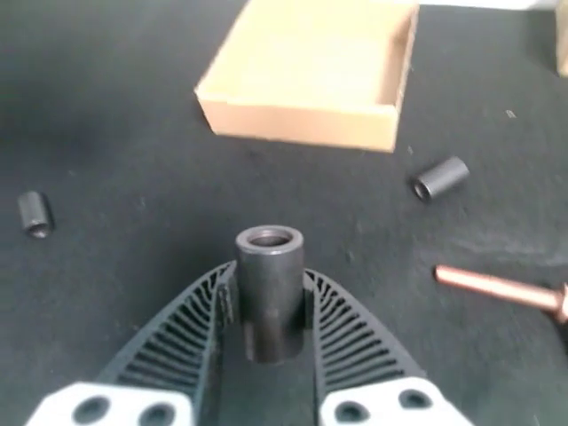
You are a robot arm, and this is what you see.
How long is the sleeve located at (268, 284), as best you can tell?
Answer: about 4.1 cm
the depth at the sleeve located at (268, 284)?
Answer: about 11.2 cm
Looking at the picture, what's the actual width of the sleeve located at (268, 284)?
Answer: about 1.9 cm
